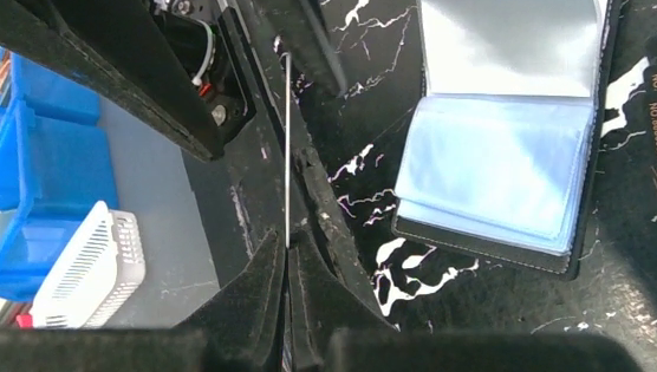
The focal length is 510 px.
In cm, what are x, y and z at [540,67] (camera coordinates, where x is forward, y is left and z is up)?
(25.7, -10.4, 5.8)

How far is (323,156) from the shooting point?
1.223 ft

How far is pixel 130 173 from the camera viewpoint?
597 mm

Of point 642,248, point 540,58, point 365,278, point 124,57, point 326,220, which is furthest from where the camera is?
point 326,220

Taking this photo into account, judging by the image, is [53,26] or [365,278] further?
[365,278]

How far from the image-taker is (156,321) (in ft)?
1.700

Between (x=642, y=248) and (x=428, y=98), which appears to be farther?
(x=428, y=98)

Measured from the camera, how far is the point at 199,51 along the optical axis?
463 millimetres

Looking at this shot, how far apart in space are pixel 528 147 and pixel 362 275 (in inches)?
5.31

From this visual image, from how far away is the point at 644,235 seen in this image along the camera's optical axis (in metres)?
0.231

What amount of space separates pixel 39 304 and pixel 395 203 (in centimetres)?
55.8

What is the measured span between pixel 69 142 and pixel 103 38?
1.829ft

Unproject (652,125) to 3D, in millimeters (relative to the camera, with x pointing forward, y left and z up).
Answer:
(218, -133, 25)

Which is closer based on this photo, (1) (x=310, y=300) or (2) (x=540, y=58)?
(1) (x=310, y=300)

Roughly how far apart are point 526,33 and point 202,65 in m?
0.304

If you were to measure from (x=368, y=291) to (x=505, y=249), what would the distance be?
0.099m

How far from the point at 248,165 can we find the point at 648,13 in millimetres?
299

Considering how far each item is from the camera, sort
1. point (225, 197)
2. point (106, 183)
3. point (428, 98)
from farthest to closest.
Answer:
point (106, 183) > point (225, 197) > point (428, 98)

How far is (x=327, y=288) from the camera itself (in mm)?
97

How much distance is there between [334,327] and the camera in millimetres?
78

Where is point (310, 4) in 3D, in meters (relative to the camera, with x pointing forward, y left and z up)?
(0.119, 0.004, 0.043)

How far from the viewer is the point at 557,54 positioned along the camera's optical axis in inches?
9.83

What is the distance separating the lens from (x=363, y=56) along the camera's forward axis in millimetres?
354
